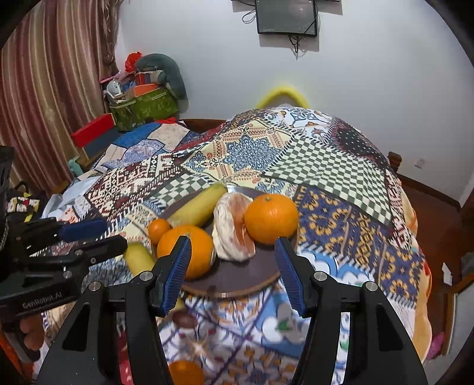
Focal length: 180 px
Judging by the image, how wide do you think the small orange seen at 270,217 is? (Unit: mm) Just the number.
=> 64
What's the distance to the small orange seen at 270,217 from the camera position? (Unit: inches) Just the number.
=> 7.9
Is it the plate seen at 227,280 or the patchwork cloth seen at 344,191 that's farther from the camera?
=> patchwork cloth
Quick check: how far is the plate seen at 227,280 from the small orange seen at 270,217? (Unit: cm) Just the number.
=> 8.4
